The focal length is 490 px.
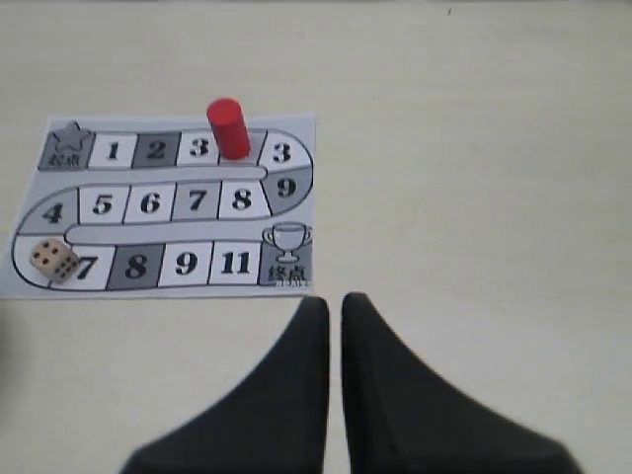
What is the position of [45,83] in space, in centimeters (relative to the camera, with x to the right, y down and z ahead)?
(-31.8, -15.8, 58.1)

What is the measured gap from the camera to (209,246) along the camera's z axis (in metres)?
0.463

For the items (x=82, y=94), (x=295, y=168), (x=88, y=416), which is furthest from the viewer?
(x=82, y=94)

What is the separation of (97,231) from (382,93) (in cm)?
33.6

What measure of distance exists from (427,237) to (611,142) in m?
0.227

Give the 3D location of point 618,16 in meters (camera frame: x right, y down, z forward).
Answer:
(0.375, -0.249, 0.605)

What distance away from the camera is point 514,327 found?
41.0 centimetres

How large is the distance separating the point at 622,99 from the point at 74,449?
62.4cm

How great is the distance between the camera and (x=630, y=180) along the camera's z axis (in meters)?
0.482

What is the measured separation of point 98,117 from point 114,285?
0.700 ft

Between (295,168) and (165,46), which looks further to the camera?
(165,46)

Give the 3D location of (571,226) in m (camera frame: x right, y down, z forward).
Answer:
(0.238, 0.008, 0.457)

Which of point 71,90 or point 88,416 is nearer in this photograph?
point 88,416

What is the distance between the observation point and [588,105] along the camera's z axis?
0.533 metres

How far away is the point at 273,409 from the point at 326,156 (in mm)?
452

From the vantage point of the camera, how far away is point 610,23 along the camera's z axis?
1.967 feet

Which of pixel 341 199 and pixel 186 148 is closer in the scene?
pixel 341 199

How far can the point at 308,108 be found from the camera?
546 mm

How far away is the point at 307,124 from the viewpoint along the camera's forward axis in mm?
533

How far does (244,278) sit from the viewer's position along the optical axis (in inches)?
17.45

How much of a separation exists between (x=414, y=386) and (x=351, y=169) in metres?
0.434

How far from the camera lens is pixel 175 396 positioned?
393mm

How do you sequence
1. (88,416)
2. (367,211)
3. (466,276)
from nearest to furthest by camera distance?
(88,416)
(466,276)
(367,211)
